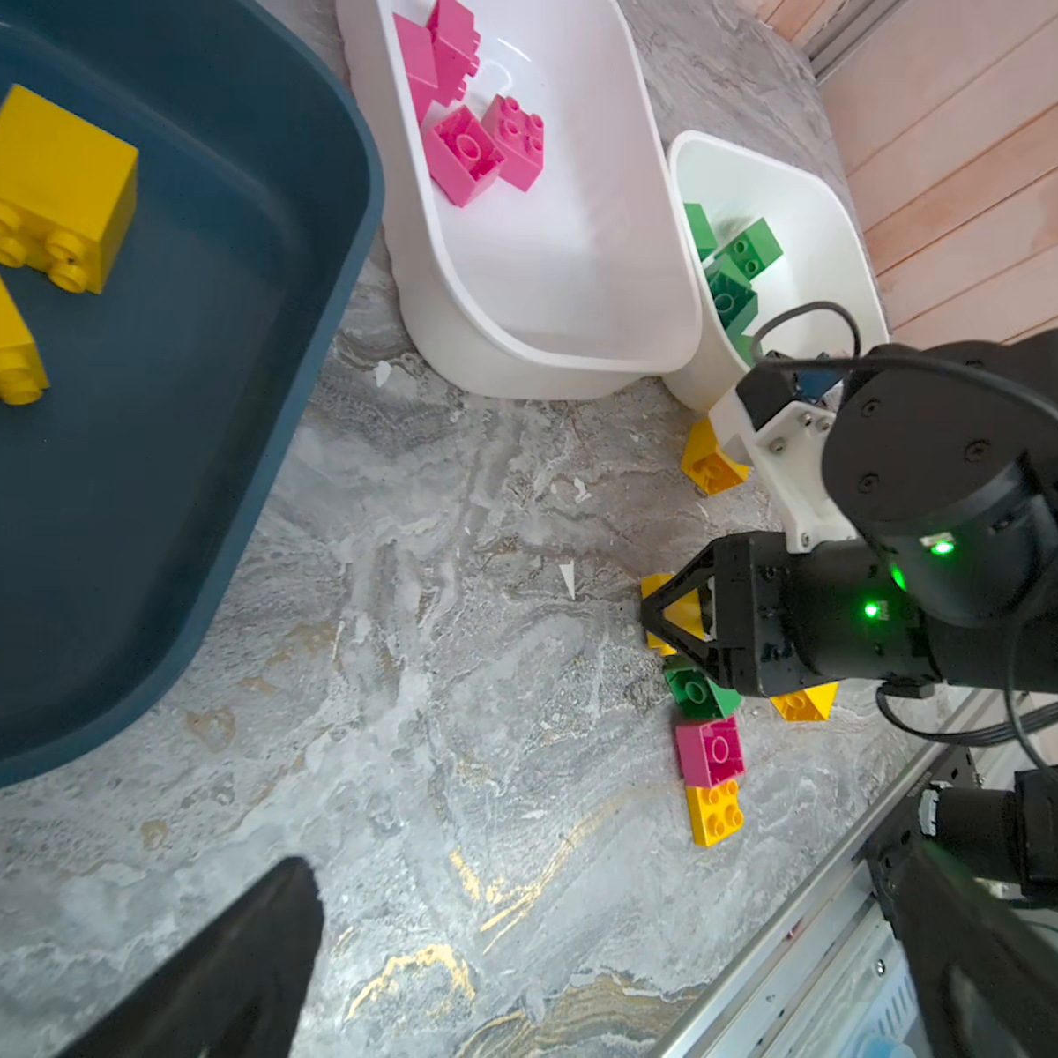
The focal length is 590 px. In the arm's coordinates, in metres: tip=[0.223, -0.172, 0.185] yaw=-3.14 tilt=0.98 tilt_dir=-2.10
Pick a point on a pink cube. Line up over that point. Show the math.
Pink cube: pixel (515, 130)
Spot straight below the gripper: (321, 820)
Error right in the image ~ 0.045 m
Error up in the image ~ 0.332 m
Image right, in the arm's axes = (cos(yaw), sin(yaw)) = (cos(-3.14), sin(-3.14)) = (-1.000, -0.002)
Image up, in the arm's axes = (-sin(yaw), cos(yaw)) = (0.002, -1.000)
Move = error right * image right + error up * image up = 0.045 * (-1.000, -0.002) + 0.332 * (0.002, -1.000) = (-0.044, -0.332) m
Goal = tip + move = (0.223, -0.172) + (-0.044, -0.332) = (0.179, -0.504) m
Length of the move = sqrt((-0.044)**2 + (-0.332)**2) = 0.335 m
Lined up already (within 0.02 m)? 0.335 >= 0.02, so no
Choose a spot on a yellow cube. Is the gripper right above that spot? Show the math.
Yellow cube: pixel (51, 174)
Spot straight below the gripper: (321, 820)
Error right in the image ~ -0.116 m
Error up in the image ~ 0.183 m
Image right, in the arm's axes = (cos(yaw), sin(yaw)) = (cos(-3.14), sin(-3.14)) = (-1.000, -0.002)
Image up, in the arm's axes = (-sin(yaw), cos(yaw)) = (0.002, -1.000)
Move = error right * image right + error up * image up = -0.116 * (-1.000, -0.002) + 0.183 * (0.002, -1.000) = (0.116, -0.183) m
Goal = tip + move = (0.223, -0.172) + (0.116, -0.183) = (0.339, -0.355) m
Length of the move = sqrt(0.116**2 + (-0.183)**2) = 0.217 m
Lined up (within 0.02 m)? 0.217 >= 0.02, so no
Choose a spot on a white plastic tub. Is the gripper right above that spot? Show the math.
White plastic tub: pixel (550, 280)
Spot straight below the gripper: (321, 820)
Error right in the image ~ 0.085 m
Error up in the image ~ 0.275 m
Image right, in the arm's axes = (cos(yaw), sin(yaw)) = (cos(-3.14), sin(-3.14)) = (-1.000, -0.002)
Image up, in the arm's axes = (-sin(yaw), cos(yaw)) = (0.002, -1.000)
Move = error right * image right + error up * image up = 0.085 * (-1.000, -0.002) + 0.275 * (0.002, -1.000) = (-0.084, -0.275) m
Goal = tip + move = (0.223, -0.172) + (-0.084, -0.275) = (0.139, -0.447) m
Length of the move = sqrt((-0.084)**2 + (-0.275)**2) = 0.288 m
Lined up (within 0.02 m)? 0.288 >= 0.02, so no
